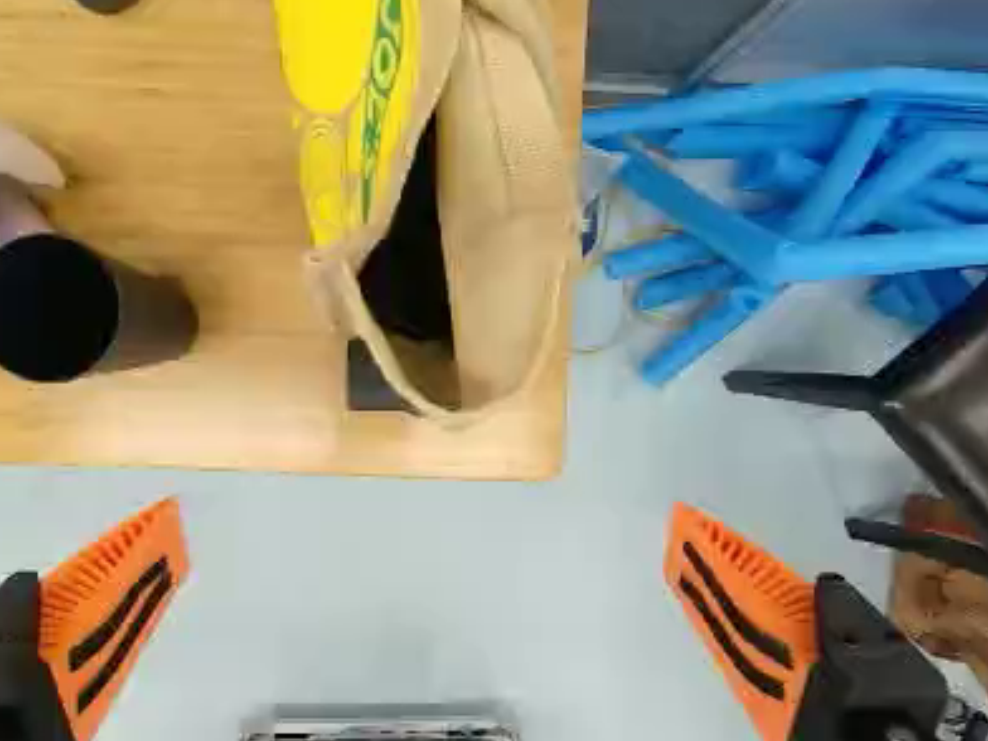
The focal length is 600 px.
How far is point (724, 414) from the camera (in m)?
1.25
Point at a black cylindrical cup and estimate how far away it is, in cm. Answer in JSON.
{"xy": [61, 311], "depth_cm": 42.5}
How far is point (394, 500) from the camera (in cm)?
122.9
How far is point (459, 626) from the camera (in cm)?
124.5
